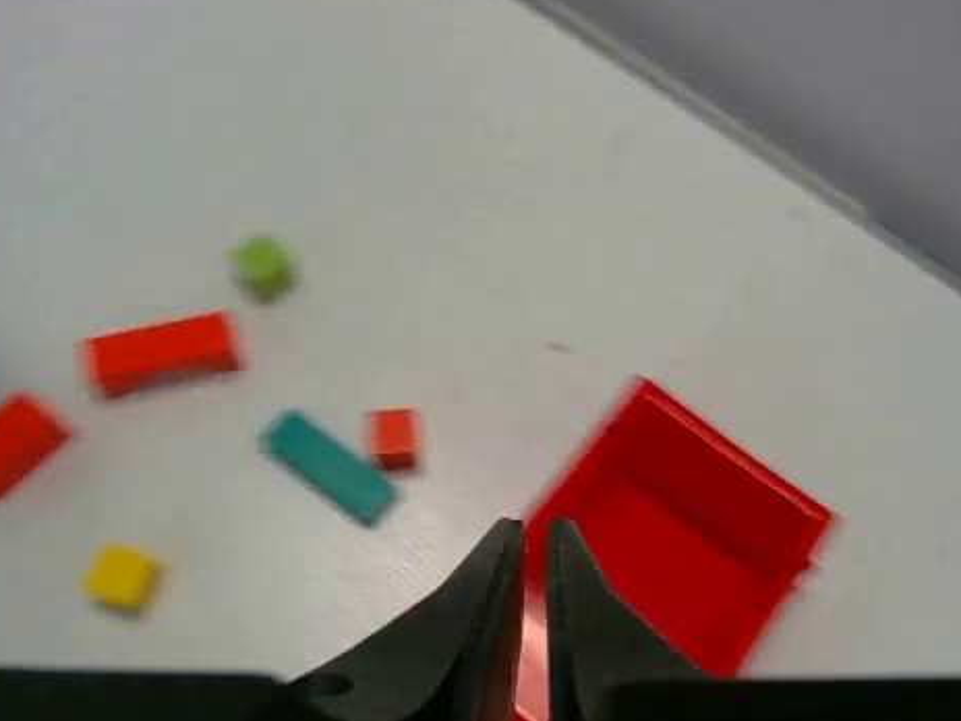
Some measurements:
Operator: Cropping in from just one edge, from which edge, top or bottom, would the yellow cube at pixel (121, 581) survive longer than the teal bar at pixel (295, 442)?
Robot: top
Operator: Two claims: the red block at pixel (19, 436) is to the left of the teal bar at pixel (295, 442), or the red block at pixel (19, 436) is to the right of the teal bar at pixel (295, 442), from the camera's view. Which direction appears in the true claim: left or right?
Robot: left
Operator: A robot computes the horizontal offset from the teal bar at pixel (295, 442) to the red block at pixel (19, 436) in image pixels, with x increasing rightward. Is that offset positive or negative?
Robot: negative
